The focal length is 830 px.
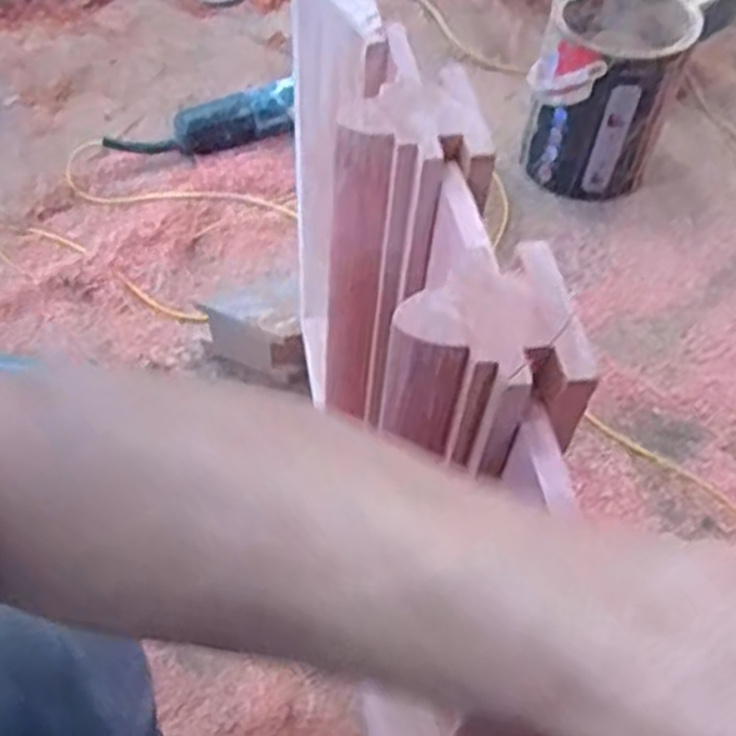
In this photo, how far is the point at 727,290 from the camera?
1.045 metres

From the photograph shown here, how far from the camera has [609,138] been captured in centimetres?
107.7

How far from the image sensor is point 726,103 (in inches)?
51.52

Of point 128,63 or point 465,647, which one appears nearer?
point 465,647

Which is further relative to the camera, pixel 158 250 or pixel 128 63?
pixel 128 63

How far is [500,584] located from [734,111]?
1.291 metres

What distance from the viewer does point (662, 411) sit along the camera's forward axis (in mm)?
916

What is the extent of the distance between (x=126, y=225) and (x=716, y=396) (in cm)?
73.0

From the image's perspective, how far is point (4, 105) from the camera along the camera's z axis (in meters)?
1.218

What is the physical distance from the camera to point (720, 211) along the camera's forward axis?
1.137 m

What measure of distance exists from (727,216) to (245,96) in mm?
649

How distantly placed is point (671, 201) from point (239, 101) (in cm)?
58.8

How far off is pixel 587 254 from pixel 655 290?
0.315 ft

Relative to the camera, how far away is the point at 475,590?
174mm

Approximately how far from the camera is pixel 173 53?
1321mm

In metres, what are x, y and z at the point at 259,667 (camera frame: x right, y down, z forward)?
(-0.096, 0.264, 0.699)

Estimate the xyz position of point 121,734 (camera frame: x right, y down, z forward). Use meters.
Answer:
(-0.107, 0.159, 0.338)

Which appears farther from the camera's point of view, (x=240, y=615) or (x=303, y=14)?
(x=303, y=14)

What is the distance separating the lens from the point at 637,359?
37.66 inches

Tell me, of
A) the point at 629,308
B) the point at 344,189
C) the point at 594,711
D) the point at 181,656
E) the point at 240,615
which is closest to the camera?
the point at 594,711

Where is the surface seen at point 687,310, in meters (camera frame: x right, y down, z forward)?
(0.377, -0.064, 1.018)

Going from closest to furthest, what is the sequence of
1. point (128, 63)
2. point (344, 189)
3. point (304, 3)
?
point (344, 189) → point (304, 3) → point (128, 63)

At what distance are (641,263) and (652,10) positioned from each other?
0.316m
